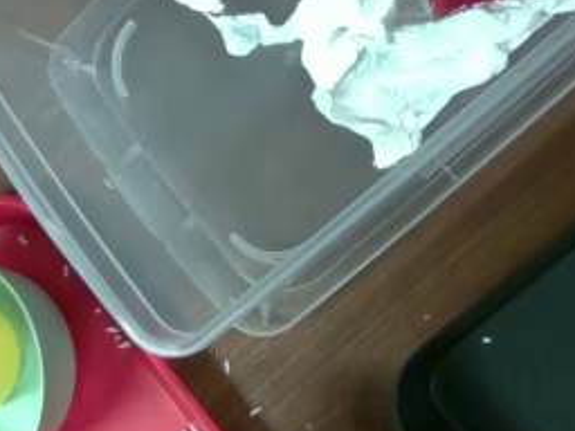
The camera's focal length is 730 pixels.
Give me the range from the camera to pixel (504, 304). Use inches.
approx. 12.0 in
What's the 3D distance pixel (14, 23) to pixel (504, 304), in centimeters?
approx. 24.4 cm
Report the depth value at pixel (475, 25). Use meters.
approx. 0.287 m
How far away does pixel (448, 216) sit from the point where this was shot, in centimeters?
approx. 31.5 cm
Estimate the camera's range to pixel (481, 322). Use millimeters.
approx. 308 mm
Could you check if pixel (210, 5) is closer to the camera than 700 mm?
yep
